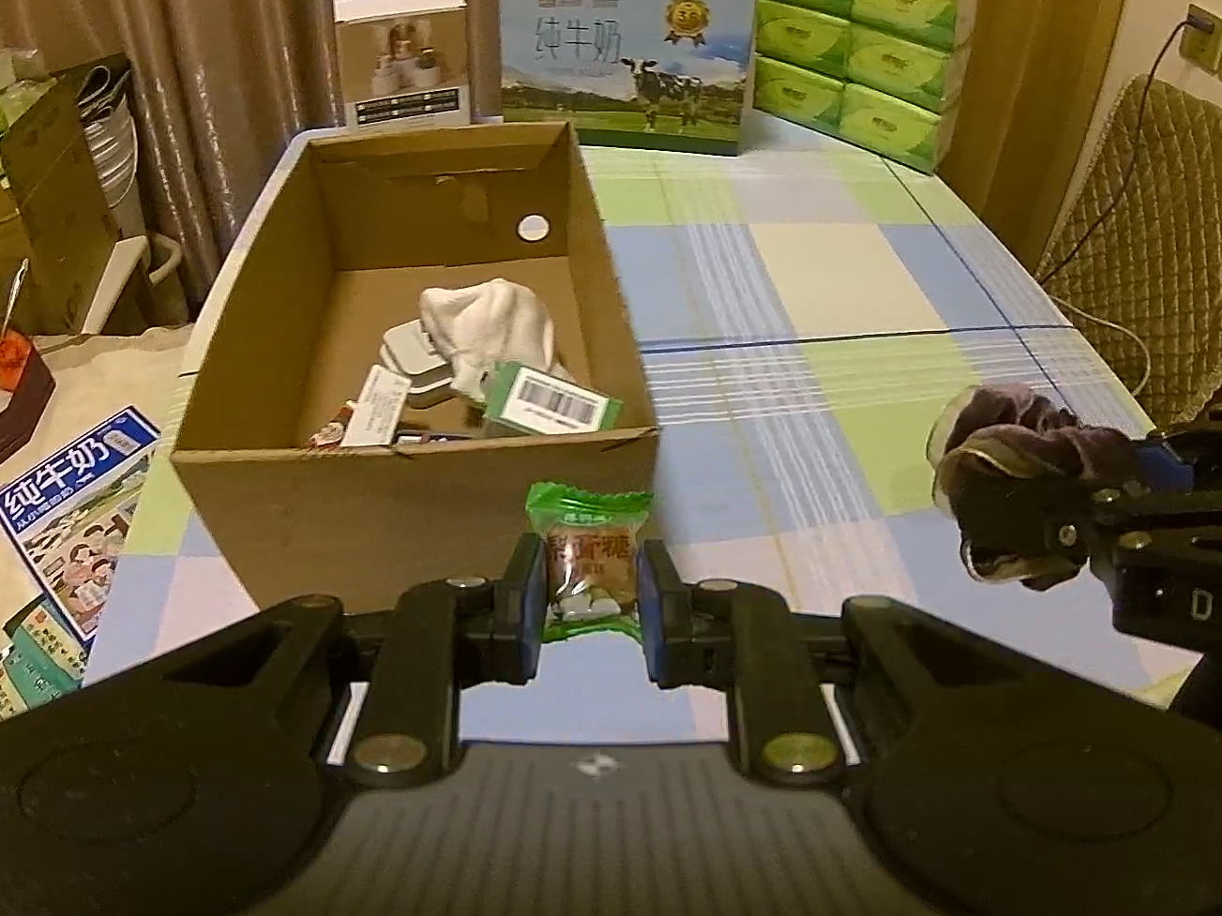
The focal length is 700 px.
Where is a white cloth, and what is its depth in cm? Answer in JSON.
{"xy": [492, 322], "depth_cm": 44.0}
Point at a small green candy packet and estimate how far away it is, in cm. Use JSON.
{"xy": [586, 530], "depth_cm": 15.6}
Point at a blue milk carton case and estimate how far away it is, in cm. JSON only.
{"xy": [633, 52], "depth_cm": 70.0}
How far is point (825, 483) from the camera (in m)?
0.435
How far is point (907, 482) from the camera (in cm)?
43.5
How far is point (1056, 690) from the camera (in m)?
0.060
